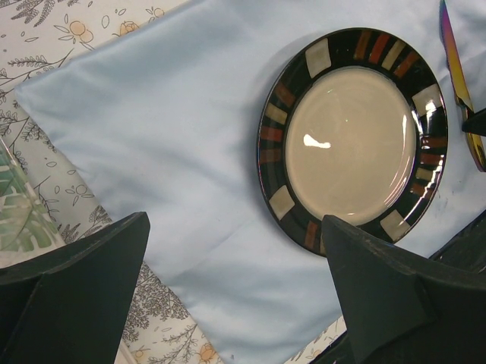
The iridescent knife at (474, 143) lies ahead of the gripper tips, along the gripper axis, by 19.4 centimetres.
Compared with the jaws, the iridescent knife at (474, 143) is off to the right.
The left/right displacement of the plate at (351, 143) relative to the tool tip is 11.8 centimetres right.
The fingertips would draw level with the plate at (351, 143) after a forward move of 14.5 centimetres.
